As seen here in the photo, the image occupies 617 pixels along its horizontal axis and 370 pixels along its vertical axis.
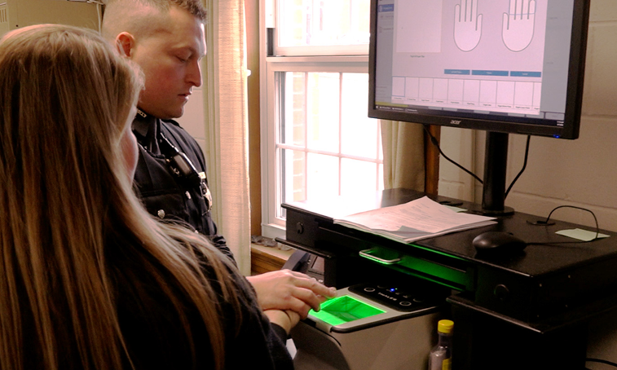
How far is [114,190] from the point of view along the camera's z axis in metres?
0.78

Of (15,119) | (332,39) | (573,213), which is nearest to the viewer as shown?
(15,119)

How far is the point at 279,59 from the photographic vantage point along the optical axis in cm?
255

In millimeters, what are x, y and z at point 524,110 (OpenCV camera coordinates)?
(428, -147, 1280)

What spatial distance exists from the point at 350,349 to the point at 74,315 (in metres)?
0.55

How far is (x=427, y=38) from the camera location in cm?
144

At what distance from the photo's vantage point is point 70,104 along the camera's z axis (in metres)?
0.75

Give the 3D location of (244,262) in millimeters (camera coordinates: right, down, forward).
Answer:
(-254, 308, 2542)

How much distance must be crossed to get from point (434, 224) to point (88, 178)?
29.3 inches

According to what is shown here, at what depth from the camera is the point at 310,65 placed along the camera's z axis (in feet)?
8.00

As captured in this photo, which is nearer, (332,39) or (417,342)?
(417,342)

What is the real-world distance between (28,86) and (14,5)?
2.60 meters

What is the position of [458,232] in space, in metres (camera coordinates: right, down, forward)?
(0.29, 0.09, 1.25)

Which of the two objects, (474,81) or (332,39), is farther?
(332,39)

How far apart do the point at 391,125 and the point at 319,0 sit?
32.2 inches

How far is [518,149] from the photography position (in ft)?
5.29

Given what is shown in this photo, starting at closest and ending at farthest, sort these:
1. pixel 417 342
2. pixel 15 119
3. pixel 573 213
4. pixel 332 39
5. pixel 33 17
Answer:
pixel 15 119 → pixel 417 342 → pixel 573 213 → pixel 332 39 → pixel 33 17

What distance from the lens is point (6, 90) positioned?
74 centimetres

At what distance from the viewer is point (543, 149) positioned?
157 centimetres

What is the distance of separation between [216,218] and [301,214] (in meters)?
1.23

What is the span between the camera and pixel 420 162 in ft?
5.83

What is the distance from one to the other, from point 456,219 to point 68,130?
32.9 inches
